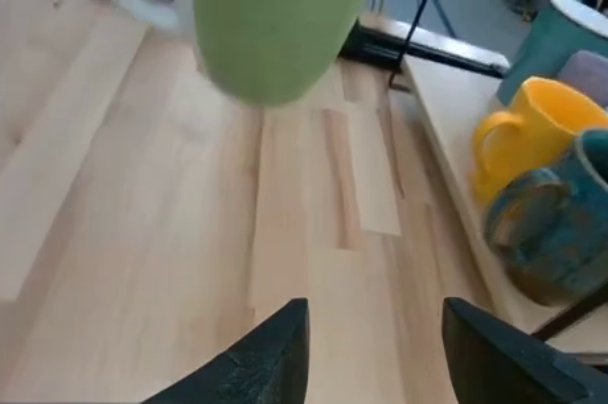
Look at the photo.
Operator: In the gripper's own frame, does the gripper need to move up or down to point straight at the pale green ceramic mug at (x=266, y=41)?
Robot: up
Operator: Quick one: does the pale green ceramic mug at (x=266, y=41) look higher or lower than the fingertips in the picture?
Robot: higher
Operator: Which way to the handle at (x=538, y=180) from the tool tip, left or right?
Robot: right
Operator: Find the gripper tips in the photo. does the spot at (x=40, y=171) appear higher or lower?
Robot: higher
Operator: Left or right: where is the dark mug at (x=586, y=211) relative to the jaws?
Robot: right
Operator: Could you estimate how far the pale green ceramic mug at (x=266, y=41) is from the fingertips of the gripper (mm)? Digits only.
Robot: 115
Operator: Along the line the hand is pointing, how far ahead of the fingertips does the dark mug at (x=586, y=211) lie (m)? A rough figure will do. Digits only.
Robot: 0.15
